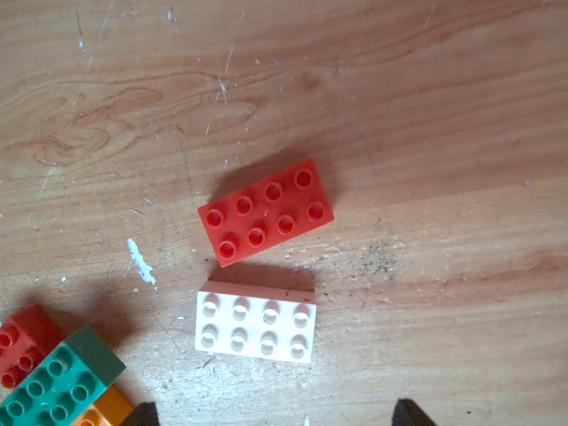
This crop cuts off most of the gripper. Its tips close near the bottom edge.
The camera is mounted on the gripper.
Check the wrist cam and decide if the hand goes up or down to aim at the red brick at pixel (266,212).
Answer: Up.
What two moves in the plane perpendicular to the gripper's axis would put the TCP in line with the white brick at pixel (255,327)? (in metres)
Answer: 0.013 m to the left; 0.028 m down.
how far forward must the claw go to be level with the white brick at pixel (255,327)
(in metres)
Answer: 0.070 m.
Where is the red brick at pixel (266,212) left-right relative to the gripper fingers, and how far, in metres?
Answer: 0.007 m to the left.
